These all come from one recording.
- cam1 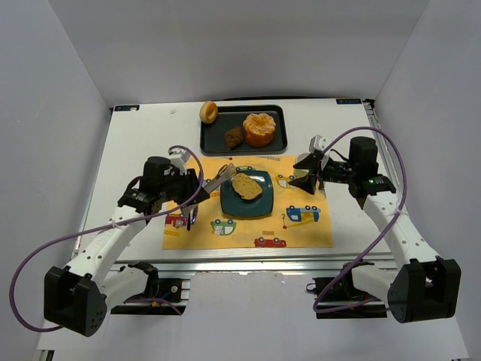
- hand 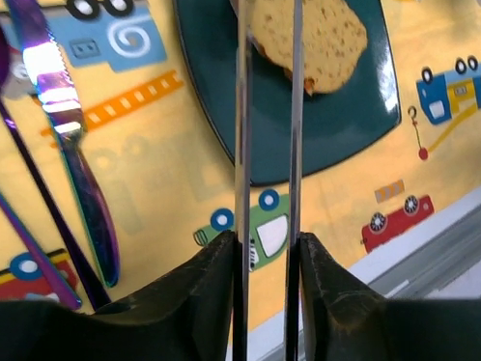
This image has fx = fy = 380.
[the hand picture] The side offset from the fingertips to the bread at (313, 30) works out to 2.7 cm to the right.
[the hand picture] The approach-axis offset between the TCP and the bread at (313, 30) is 19.0 cm.
